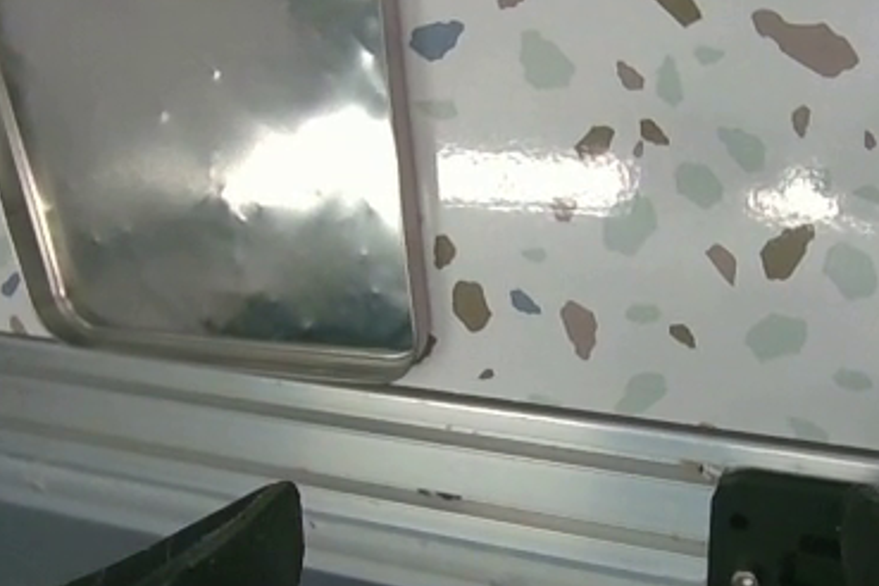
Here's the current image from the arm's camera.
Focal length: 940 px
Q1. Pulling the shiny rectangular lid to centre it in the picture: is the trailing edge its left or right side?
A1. left

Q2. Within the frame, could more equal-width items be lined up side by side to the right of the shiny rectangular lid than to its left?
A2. yes

